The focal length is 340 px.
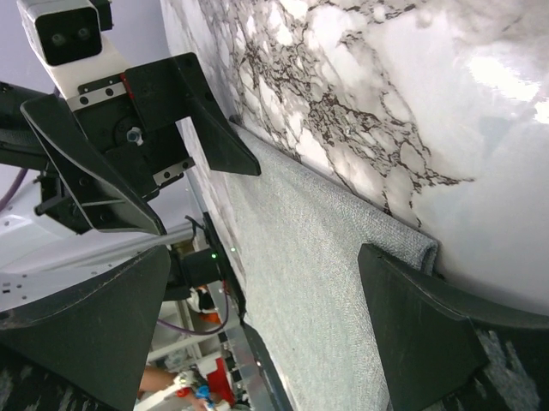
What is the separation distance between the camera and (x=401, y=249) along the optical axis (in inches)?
4.88

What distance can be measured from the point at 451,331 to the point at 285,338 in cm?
28.0

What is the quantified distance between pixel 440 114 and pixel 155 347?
253.4 centimetres

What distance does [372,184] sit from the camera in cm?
13.7

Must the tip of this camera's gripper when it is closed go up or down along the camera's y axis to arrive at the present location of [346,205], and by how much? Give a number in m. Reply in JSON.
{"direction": "up", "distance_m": 0.021}

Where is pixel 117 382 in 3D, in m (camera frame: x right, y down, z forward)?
(-0.048, 0.053, 0.101)

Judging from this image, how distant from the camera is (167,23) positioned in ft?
1.54

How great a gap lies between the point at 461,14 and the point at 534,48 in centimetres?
2.1

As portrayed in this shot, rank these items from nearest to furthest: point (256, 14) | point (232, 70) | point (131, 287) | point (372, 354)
point (131, 287) → point (372, 354) → point (256, 14) → point (232, 70)

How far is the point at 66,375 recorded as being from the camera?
7.7 centimetres

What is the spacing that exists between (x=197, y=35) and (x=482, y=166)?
1.041 ft

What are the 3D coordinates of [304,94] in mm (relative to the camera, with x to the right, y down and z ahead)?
(14, -56, 168)

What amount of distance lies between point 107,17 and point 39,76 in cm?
37.5

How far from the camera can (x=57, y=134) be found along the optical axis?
22.0 centimetres

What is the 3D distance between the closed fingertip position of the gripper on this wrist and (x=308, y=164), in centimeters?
6.2

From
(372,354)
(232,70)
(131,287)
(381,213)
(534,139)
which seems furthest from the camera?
(232,70)

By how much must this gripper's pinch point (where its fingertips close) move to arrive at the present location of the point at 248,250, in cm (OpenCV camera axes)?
(-2.6, 2.9, 22.9)

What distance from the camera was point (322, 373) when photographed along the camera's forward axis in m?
0.25

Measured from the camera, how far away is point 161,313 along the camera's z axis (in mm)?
2355

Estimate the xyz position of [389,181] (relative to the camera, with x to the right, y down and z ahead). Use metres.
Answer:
(0.043, -0.010, 0.127)

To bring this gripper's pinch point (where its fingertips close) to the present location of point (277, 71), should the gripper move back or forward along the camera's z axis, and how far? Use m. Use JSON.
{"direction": "forward", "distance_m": 0.040}

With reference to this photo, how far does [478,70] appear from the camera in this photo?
0.274 ft

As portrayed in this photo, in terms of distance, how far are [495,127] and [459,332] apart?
5.1 cm

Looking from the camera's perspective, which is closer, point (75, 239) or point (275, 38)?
point (275, 38)

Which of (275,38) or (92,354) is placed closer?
(92,354)

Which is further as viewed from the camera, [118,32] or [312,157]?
[118,32]

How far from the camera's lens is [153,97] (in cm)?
27.5
